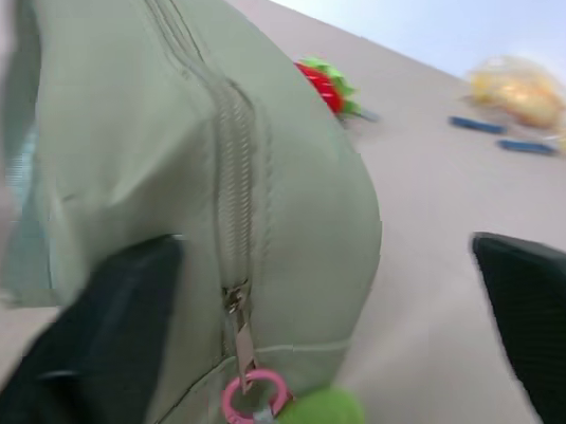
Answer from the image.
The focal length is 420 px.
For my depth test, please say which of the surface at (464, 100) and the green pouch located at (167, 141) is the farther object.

surface at (464, 100)

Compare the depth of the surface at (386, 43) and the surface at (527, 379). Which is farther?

surface at (386, 43)

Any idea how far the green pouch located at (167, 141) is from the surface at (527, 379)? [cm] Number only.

8.7

